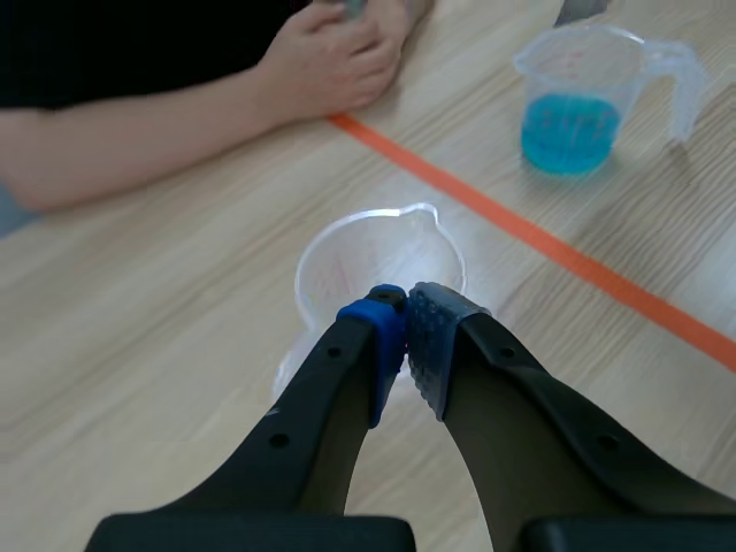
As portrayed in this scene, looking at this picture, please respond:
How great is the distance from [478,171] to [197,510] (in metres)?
0.394

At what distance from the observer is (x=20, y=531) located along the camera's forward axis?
0.918 ft

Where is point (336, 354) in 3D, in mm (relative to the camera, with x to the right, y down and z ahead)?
(-6, 12, 80)

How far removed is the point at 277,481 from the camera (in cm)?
5.2

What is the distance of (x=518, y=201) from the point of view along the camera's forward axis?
1.237 ft

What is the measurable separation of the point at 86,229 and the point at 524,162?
0.415m

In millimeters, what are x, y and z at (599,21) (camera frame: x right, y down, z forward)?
(262, -304, 513)

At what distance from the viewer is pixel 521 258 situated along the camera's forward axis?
0.346 metres

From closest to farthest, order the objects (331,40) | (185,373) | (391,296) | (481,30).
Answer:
(391,296)
(185,373)
(331,40)
(481,30)

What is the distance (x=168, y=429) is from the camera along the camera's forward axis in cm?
30.5

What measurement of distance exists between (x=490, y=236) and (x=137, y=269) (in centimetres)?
30.2

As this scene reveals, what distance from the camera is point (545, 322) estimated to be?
31.3 centimetres

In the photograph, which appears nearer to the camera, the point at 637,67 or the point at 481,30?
the point at 637,67

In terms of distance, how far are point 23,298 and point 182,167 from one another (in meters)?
0.185

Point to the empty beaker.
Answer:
(380, 252)

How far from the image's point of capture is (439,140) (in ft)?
1.424

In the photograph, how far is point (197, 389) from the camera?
32.0 centimetres

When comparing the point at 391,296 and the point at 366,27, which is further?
the point at 366,27
